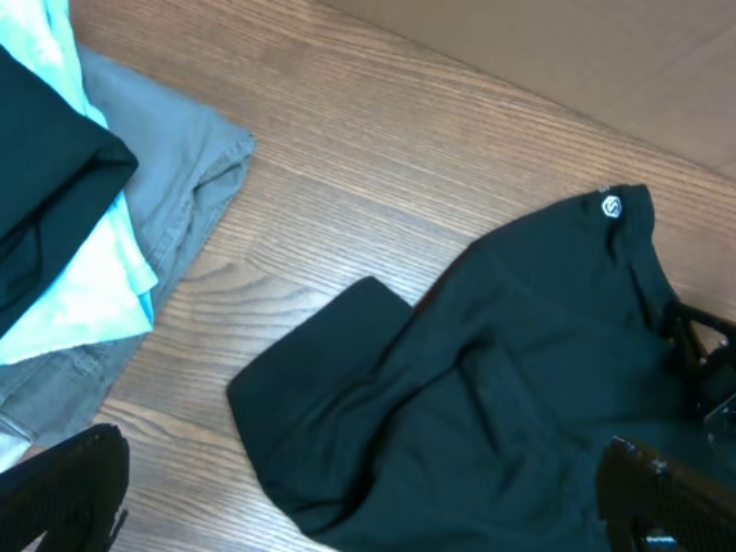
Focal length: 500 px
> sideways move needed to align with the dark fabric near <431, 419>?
Taken left-right from the claw, the dark fabric near <431, 419> is located 2.0 in right.
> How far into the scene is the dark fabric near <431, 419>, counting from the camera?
The dark fabric near <431, 419> is at a depth of 15.2 in.
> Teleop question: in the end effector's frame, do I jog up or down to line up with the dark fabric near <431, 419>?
To aim directly at the dark fabric near <431, 419>, the end effector must shift, in its own frame, down.
